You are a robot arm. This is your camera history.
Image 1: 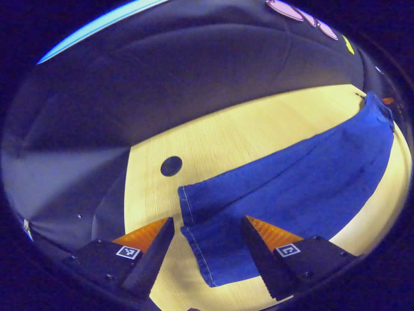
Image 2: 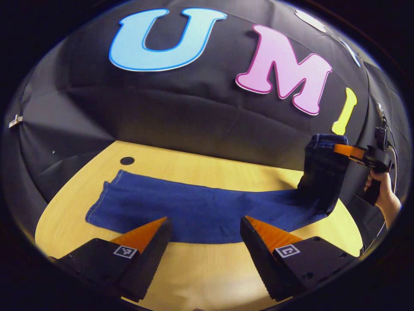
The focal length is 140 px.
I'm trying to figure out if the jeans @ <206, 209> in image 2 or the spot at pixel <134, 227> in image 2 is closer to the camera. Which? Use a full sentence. From the camera's viewpoint, the closer of the jeans @ <206, 209> in image 2 and the spot at pixel <134, 227> in image 2 is the spot at pixel <134, 227> in image 2.
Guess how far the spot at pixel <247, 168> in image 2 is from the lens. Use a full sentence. From where the picture was taken, the spot at pixel <247, 168> in image 2 is about 534 mm away.
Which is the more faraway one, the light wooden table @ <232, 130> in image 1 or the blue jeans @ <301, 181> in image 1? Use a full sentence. Of the light wooden table @ <232, 130> in image 1 and the blue jeans @ <301, 181> in image 1, the more remote from the camera is the light wooden table.
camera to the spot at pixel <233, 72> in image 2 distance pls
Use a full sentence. The estimated depth of the spot at pixel <233, 72> in image 2 from the camera is 310 mm.
